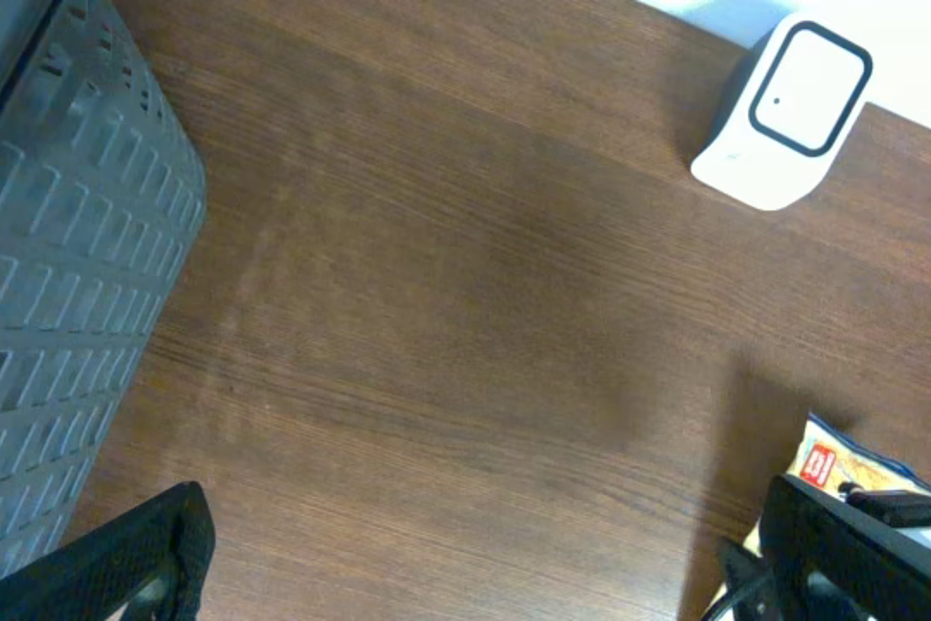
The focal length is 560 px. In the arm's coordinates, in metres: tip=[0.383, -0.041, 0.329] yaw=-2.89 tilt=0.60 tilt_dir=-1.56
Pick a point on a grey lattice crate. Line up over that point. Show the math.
Grey lattice crate: at (69, 204)
Going straight down, the gripper lands at: (416, 409)
Offset right in the image ≈ -0.153 m
Offset up in the image ≈ 0.092 m
Image right, in the arm's axes = (cos(yaw), sin(yaw)) = (cos(-2.89), sin(-2.89)) = (-0.969, -0.249)
Image up, in the arm's axes = (-sin(yaw), cos(yaw)) = (0.249, -0.969)
Move = offset right · image right + offset up · image up = -0.153 · (-0.969, -0.249) + 0.092 · (0.249, -0.969) = (0.171, -0.051) m
Target = tip + move = (0.383, -0.041) + (0.171, -0.051) = (0.554, -0.092) m
Distance to move = √(0.171² + (-0.051)²) = 0.178 m
Lined up before moving (within 0.02 m)? 0.178 ≥ 0.02, so no
